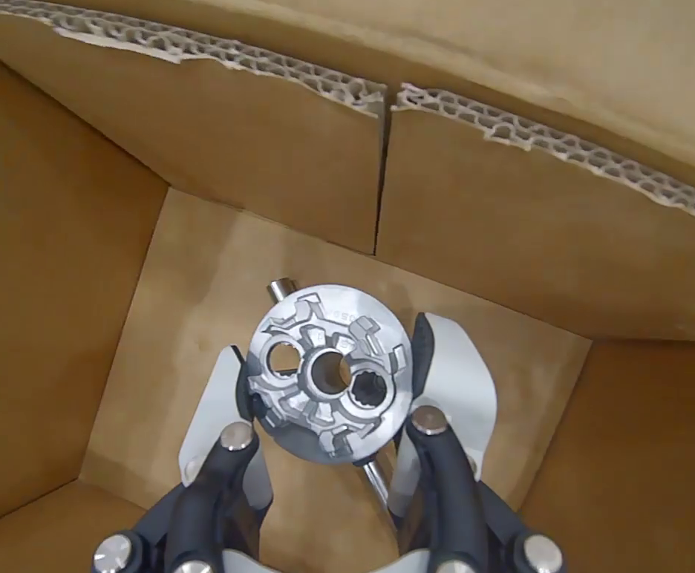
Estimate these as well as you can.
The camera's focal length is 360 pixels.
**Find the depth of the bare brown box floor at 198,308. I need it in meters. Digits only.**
0.237

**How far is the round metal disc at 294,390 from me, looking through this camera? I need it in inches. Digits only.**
3.8

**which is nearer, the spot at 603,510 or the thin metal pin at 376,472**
spot at 603,510

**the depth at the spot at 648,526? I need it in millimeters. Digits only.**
128

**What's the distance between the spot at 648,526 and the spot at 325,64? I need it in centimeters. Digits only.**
19.8

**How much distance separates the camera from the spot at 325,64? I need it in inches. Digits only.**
3.2

